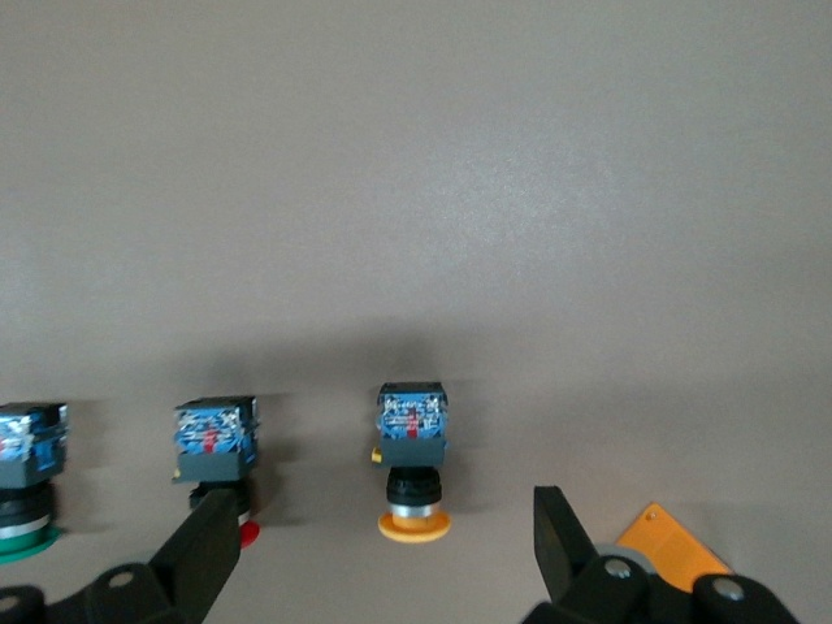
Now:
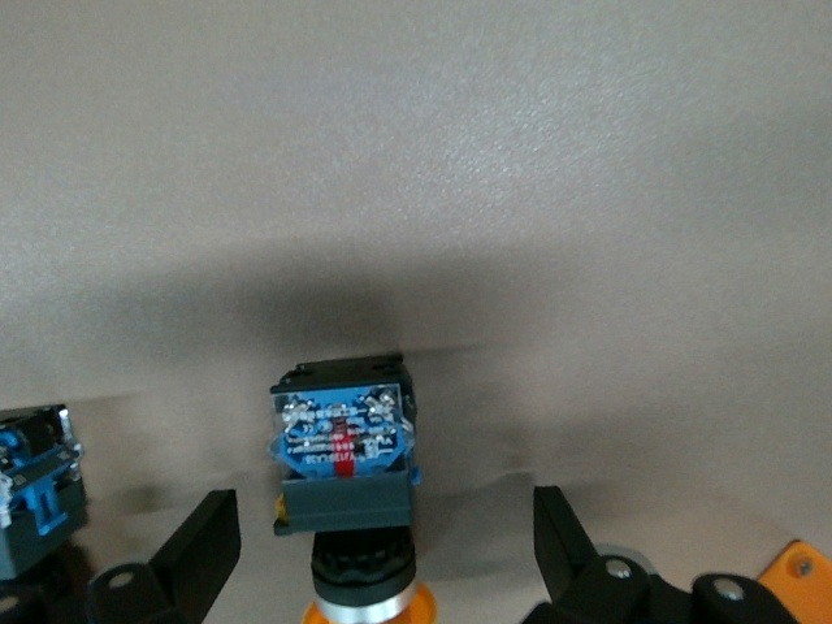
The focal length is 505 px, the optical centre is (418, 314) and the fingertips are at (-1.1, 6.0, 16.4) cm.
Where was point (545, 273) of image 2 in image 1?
[519, 344]
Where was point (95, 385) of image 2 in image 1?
[271, 387]
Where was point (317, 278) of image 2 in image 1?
[399, 339]
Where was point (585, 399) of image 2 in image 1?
[537, 413]
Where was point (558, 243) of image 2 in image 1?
[527, 329]
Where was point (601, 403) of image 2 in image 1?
[547, 416]
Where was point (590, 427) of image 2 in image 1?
[540, 428]
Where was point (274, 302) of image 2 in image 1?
[375, 349]
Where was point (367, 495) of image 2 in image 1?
[421, 448]
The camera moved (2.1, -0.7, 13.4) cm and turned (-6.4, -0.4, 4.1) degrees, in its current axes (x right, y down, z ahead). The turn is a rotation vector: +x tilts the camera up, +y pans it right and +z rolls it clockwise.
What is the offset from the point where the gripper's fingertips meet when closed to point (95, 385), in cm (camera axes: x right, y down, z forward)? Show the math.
Match in image 1: (271, 387)
Lens distortion: small
Corrected for the turn = (271, 387) rotated by (6.4, 0.4, -4.1) degrees = (280, 340)
Parallax in x = 280 - 95 = 185 px
Pixels from centre = 280 - 418 = -138 px
Depth = (focal length × move right - pixels from centre × move ahead) / parallax = (505 × 2.1 - (-138) × 13.4) / 185 = (1060.5 - (-1849.2)) / 185 = 2909.7 / 185 = 15.7 cm
Right of the camera ≈ -10.2 cm
Down from the camera ≈ 2.2 cm
Offset = (right, down, depth) - fingertips = (-10.2, 2.2, 15.7) - (-1.1, 6.0, 16.4) = (-9.1, -3.8, -0.7) cm
If I closed now, would that point be between the fingertips? no
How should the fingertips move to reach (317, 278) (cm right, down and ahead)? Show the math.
Match in image 1: (399, 339)
Lens distortion: small
Corrected for the turn = (399, 339) rotated by (6.4, 0.4, -4.1) degrees = (402, 284)
Parallax in x = 402 - 317 = 85 px
Pixels from centre = 402 - 418 = -16 px
Depth = (focal length × move right - pixels from centre × move ahead) / parallax = (505 × 2.1 - (-16) × 13.4) / 85 = (1060.5 - (-214.4)) / 85 = 1274.9 / 85 = 15.0 cm
Right of the camera = (x - centre x) × depth / focal length = (317 - 418) × 15.0 / 505 = -3.0 cm
Down from the camera = (y - centre y) × depth / focal length = (278 - 314) × 15.0 / 505 = -1.1 cm
Offset = (right, down, depth) - fingertips = (-3.0, -1.1, 15.0) - (-1.1, 6.0, 16.4) = (-1.9, -7.1, -1.4) cm
If I closed now, would that point be between the fingertips? no
